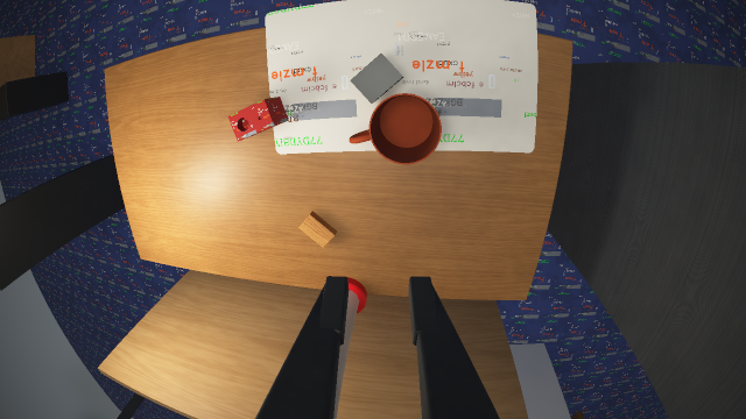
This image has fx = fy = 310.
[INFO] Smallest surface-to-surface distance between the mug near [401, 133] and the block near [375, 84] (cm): 1.1
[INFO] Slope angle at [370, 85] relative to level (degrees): 0
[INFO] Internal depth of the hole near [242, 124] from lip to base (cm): 1.8
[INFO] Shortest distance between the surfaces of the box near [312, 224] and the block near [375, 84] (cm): 22.7
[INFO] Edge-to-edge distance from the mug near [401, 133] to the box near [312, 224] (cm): 16.7
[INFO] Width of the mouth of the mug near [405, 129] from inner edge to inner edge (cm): 9.2
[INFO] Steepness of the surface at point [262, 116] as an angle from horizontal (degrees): 1
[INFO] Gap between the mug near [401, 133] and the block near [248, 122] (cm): 11.9
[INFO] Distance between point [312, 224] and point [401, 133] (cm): 22.8
